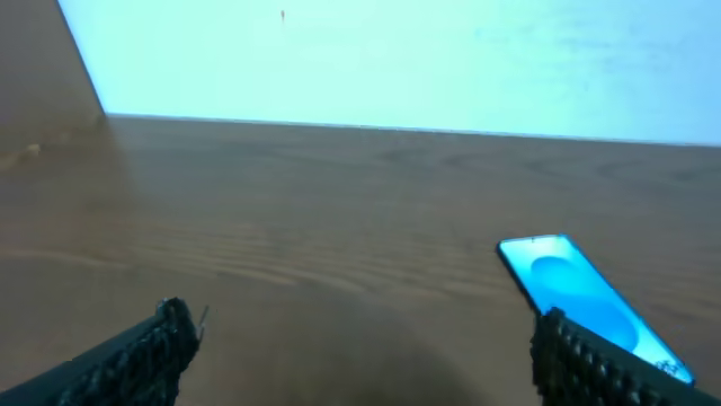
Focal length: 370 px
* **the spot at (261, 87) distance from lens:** 584 mm
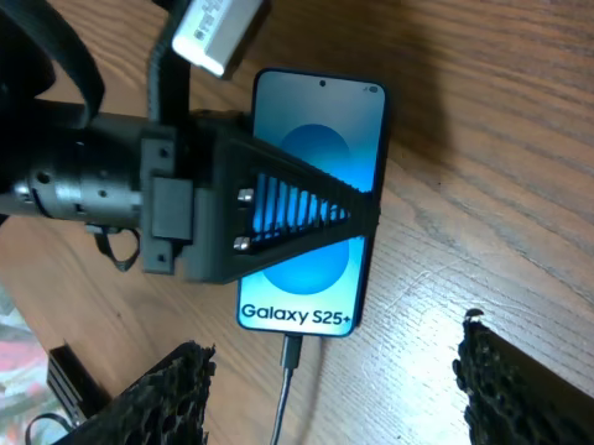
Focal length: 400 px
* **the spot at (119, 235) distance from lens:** 445 mm
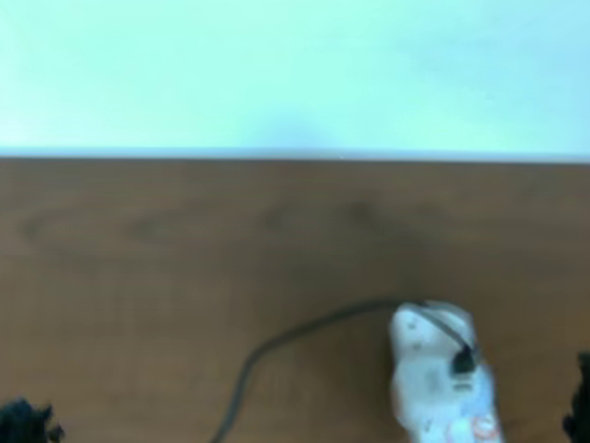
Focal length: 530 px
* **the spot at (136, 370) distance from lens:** 439 mm
